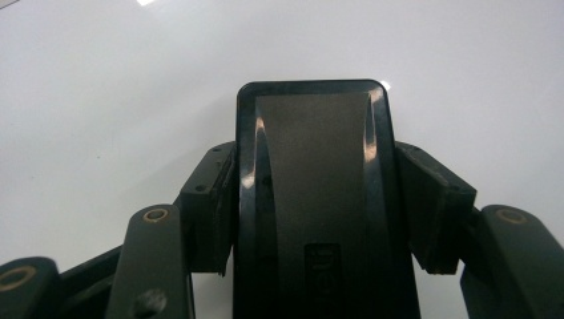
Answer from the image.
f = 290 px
1. What is the depth value of the surface at (490, 217)?
It's 0.064 m away.
2. How far does the camera sit from the surface at (252, 52)?
Roughly 0.146 m.
3. Give the 3D distance separating the black eraser seen at (313, 174) and the surface at (129, 19).
About 0.138 m, straight-line.
4. Is the surface at (129, 19) more in the foreground than the black eraser seen at (313, 174)? True or false?
false
5. which one closer to camera, the surface at (141, 21) or the surface at (399, 273)?
the surface at (399, 273)
6. So how far away from us is the surface at (274, 299) in this picture?
0.072 m, roughly.
7. Measure the surface at (141, 21) to the surface at (115, 161), straight line.
roughly 0.077 m
8. Measure how far the surface at (490, 217) and the surface at (274, 299) are from each other.
I get 0.054 m.
